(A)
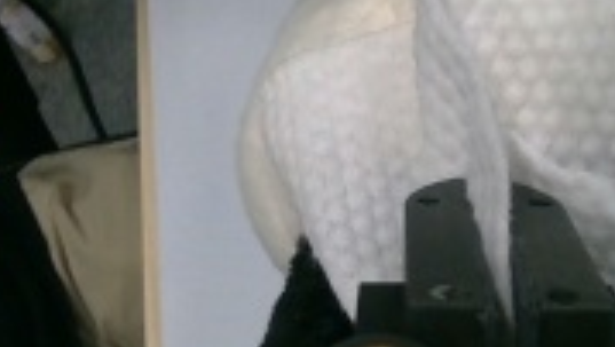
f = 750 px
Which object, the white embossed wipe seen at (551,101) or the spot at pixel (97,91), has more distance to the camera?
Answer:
That would be the spot at pixel (97,91).
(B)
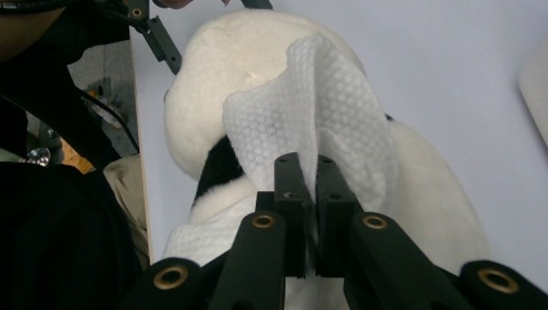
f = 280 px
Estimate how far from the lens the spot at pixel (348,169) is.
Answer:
Roughly 10.8 centimeters from the viewpoint.
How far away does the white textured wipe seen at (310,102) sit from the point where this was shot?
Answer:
It's 9.7 centimeters away.
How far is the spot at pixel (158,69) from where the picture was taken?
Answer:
Roughly 35.0 centimeters.
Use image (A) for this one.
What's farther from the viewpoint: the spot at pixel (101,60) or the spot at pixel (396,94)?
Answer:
It's the spot at pixel (101,60).
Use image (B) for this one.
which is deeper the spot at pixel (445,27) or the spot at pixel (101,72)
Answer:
The spot at pixel (101,72), I'd say.
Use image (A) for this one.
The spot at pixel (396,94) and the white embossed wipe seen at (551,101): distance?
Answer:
About 2.8 centimeters, straight-line.
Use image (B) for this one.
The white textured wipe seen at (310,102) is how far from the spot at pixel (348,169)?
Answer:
I get 3.0 centimeters.
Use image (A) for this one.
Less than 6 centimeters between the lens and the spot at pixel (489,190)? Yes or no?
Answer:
No.
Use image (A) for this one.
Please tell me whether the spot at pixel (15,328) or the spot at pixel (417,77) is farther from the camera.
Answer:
The spot at pixel (15,328), I'd say.
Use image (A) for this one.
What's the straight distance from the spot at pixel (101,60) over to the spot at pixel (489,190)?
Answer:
Roughly 125.5 centimeters.
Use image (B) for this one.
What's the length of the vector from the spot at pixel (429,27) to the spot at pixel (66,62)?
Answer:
I'd say 44.1 centimeters.
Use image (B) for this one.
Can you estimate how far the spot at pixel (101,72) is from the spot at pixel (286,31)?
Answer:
Looks like 159.6 centimeters.
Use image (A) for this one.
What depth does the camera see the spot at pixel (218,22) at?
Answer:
Roughly 31.4 centimeters from the viewpoint.
